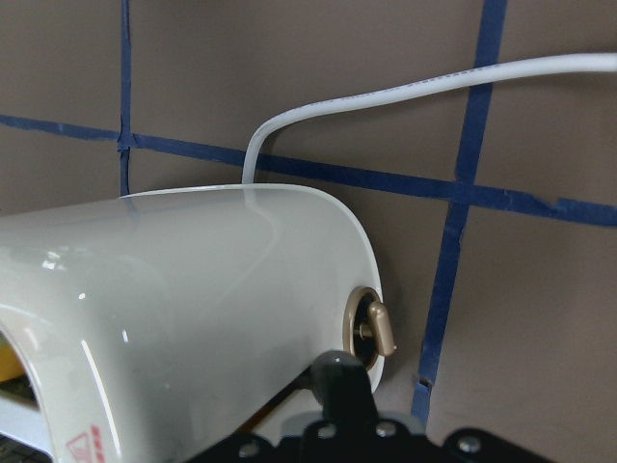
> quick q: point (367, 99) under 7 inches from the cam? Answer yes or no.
no
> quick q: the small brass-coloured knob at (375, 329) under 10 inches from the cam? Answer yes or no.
yes
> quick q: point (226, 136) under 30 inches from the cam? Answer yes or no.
yes
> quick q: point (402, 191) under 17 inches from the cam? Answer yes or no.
yes
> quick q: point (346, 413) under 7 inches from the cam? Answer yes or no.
yes
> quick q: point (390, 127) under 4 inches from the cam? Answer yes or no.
no
